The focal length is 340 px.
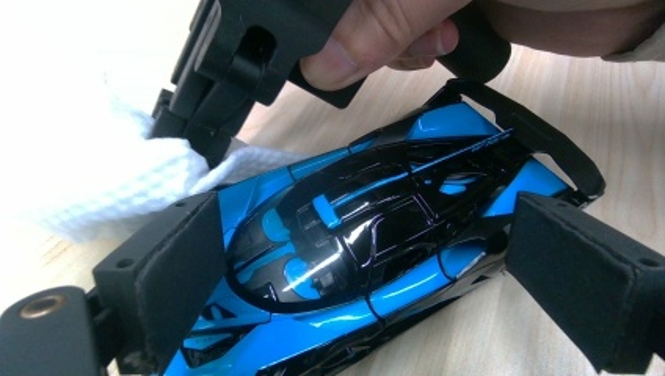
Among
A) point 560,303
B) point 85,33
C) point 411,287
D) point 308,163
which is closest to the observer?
point 560,303

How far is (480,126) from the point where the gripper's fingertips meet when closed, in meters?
0.06

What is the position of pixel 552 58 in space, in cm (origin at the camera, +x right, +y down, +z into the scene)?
(13.7, -8.1, 21.1)

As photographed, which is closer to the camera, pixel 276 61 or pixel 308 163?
pixel 276 61

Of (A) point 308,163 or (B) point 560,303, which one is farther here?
(A) point 308,163

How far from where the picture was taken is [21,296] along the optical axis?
115mm

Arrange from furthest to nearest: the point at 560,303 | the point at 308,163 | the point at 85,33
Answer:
the point at 85,33 > the point at 308,163 > the point at 560,303

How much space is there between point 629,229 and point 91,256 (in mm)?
208

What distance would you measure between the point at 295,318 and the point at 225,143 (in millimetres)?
57

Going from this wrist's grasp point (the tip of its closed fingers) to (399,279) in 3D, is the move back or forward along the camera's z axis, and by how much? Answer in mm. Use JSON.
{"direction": "back", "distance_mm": 19}

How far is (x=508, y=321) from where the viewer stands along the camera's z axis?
112mm

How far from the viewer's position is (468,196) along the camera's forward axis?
0.349 ft

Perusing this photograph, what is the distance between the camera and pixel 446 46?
0.11 meters

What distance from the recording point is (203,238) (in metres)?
0.07

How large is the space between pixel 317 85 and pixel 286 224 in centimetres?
4.2

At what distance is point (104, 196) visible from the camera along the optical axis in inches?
3.71

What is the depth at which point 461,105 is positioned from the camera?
0.13m

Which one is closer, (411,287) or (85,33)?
(411,287)

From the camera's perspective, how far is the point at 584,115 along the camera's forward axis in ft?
0.58

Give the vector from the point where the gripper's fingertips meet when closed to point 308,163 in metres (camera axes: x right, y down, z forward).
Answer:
(-0.018, -0.016, 0.003)

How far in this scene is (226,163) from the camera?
0.11 m

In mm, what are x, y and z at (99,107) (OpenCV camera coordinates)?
(-76, -26, 109)

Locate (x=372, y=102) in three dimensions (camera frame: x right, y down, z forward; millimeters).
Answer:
(21, -45, 181)

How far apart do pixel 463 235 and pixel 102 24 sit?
26.7 cm

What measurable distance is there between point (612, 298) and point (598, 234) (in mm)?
13

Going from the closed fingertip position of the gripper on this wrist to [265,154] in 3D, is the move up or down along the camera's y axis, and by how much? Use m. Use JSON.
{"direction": "up", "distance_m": 0.020}
